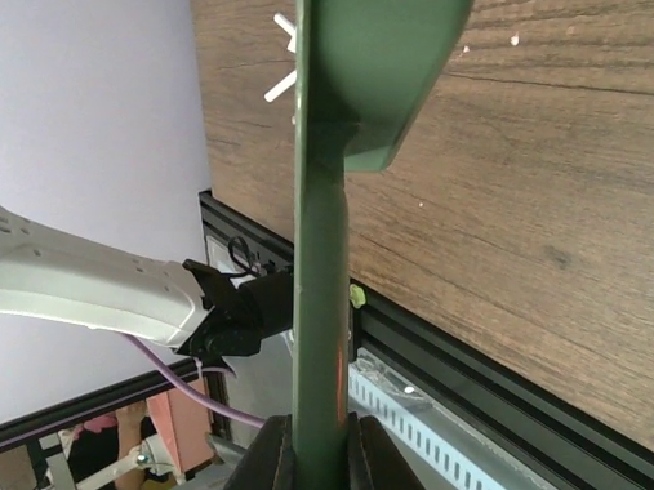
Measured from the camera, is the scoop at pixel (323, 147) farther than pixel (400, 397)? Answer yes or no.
No.
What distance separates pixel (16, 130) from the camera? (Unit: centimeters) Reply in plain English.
The z-distance from the camera to pixel (16, 130) is 61.0 centimeters.
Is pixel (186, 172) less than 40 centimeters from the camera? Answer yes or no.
No.
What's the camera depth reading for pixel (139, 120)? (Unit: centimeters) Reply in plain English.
In camera coordinates, pixel (139, 120) has a depth of 68.9 centimeters.
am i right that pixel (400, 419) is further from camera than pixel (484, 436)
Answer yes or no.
Yes.
